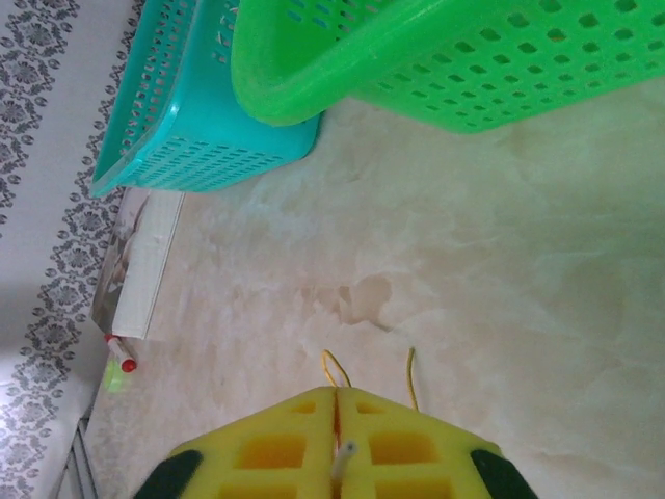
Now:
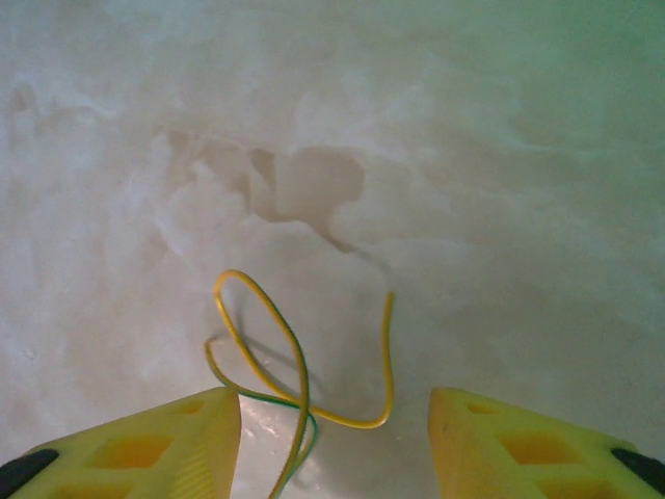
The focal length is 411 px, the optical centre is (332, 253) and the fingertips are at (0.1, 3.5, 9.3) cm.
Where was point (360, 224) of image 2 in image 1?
[392, 313]
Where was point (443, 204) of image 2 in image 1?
[429, 289]
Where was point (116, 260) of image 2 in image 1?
[283, 368]
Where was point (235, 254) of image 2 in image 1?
[337, 349]
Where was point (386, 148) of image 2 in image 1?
[398, 267]
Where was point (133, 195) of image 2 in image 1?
[288, 330]
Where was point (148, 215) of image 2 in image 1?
[295, 339]
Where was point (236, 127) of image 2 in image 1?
[330, 278]
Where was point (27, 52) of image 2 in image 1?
[238, 267]
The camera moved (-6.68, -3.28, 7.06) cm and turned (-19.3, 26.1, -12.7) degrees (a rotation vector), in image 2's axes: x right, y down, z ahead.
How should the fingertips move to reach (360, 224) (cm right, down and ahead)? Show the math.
Match in image 1: (392, 313)
Lens distortion: small
Corrected for the turn = (392, 313) rotated by (19.3, -26.1, 12.7) degrees = (200, 162)
Parallax in x = 200 − 360 = -160 px
Pixels from centre = 200 − 332 = -132 px
Depth = (focal length × move right − pixels from centre × move ahead) ÷ parallax = (411 × (-6.68) − (-132) × 7.06) ÷ (-160) = (-2745.48 − (-931.92)) ÷ (-160) = -1813.56 ÷ (-160) = 11.3 cm
Right of the camera = (x − centre x) × depth ÷ focal length = (360 − 332) × 11.3 ÷ 411 = 0.8 cm
Down from the camera = (y − centre y) × depth ÷ focal length = (224 − 253) × 11.3 ÷ 411 = -0.8 cm
Offset = (right, down, depth) − fingertips = (0.8, -0.8, 11.3) − (0.1, 3.5, 9.3) = (0.7, -4.3, 2.0) cm
Is that point where the fingertips would close? no
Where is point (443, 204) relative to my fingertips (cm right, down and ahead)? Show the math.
Match in image 1: (429, 289)
Lens distortion: small
Corrected for the turn = (429, 289) rotated by (19.3, -26.1, 12.7) degrees = (244, 147)
Parallax in x = 244 − 443 = -199 px
Pixels from centre = 244 − 332 = -88 px
Depth = (focal length × move right − pixels from centre × move ahead) ÷ parallax = (411 × (-6.68) − (-88) × 7.06) ÷ (-199) = (-2745.48 − (-621.28)) ÷ (-199) = -2124.2 ÷ (-199) = 10.7 cm
Right of the camera = (x − centre x) × depth ÷ focal length = (443 − 332) × 10.7 ÷ 411 = 2.9 cm
Down from the camera = (y − centre y) × depth ÷ focal length = (204 − 253) × 10.7 ÷ 411 = -1.3 cm
Offset = (right, down, depth) − fingertips = (2.9, -1.3, 10.7) − (0.1, 3.5, 9.3) = (2.8, -4.8, 1.4) cm
Is that point where the fingertips would close? no
